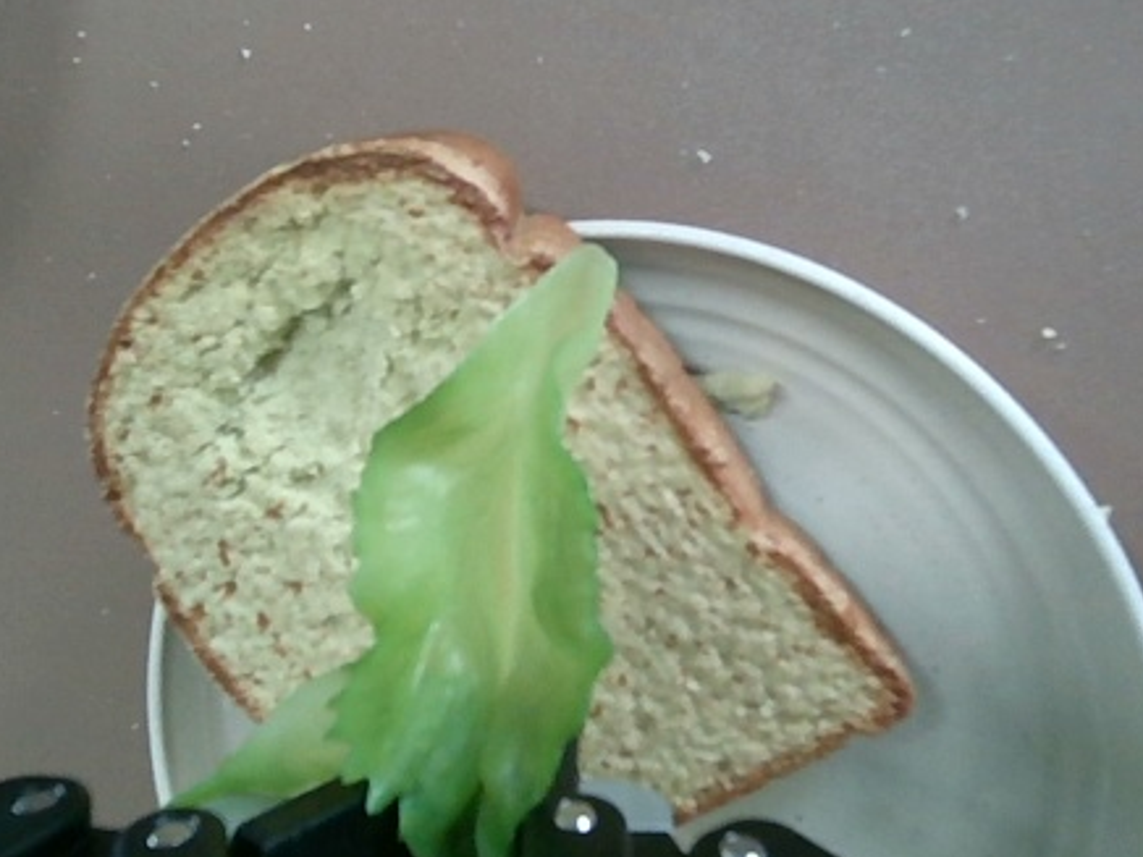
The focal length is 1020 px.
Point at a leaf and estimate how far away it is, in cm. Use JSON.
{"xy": [462, 706], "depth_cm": 13.0}
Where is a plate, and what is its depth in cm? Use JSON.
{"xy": [1023, 805], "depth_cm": 17.5}
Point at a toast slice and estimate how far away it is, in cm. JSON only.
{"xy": [342, 281], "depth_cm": 17.7}
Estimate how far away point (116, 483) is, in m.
0.195
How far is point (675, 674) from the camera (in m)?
0.178
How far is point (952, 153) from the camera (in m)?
0.186
